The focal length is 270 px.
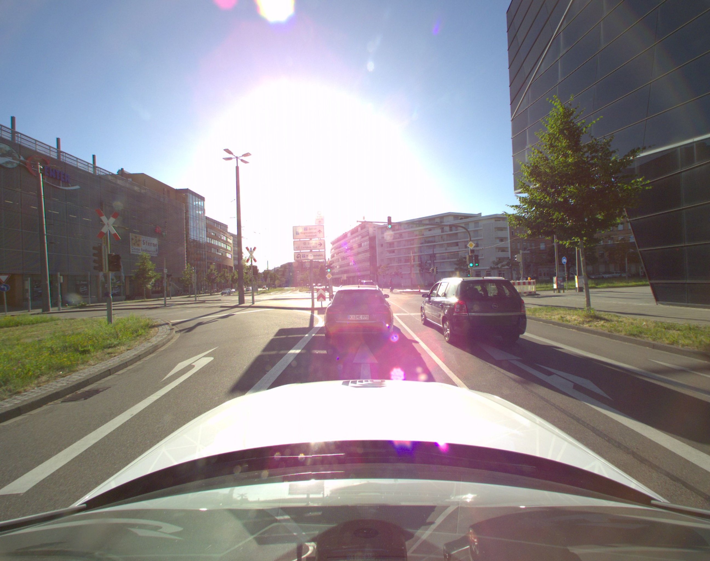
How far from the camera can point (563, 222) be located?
28.6 feet

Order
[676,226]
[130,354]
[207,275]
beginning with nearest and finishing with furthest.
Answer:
[130,354], [676,226], [207,275]

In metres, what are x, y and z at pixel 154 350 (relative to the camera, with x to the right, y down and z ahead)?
(-5.30, 1.83, 6.86)

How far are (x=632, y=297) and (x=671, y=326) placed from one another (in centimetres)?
951

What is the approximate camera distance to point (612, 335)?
6.74 meters

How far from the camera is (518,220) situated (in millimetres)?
9980

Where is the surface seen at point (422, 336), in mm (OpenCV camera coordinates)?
(1737, 1581, 7416)

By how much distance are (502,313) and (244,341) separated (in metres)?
6.47

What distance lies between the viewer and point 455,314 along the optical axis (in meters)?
6.06

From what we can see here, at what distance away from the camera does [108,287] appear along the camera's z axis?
48.2m

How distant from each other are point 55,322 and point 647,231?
29.3m

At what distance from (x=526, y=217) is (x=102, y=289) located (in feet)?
209

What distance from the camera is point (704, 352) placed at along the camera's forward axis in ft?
16.3

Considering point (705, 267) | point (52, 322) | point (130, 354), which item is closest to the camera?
point (130, 354)

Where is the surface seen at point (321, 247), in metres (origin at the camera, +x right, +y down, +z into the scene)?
(-2.39, -1.94, 16.67)

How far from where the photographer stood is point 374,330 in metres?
6.29

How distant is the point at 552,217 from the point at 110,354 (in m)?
12.6

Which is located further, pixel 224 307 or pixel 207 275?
pixel 207 275

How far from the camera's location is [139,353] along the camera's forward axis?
624 cm

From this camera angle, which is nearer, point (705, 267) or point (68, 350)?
point (68, 350)

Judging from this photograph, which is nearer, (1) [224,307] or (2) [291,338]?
(2) [291,338]

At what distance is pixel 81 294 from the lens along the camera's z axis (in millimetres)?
43548

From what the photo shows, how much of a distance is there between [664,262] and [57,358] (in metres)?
19.0
